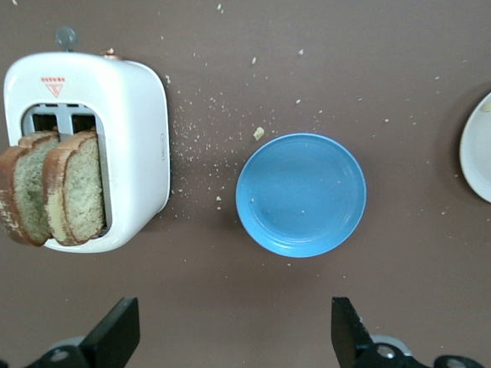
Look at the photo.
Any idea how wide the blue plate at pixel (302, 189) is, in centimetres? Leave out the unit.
19.8
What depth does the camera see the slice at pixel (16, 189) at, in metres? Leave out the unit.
0.293
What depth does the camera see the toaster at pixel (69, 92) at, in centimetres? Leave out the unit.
33.1
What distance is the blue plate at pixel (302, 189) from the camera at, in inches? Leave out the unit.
20.3
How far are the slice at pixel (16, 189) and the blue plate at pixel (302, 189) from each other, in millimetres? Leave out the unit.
364
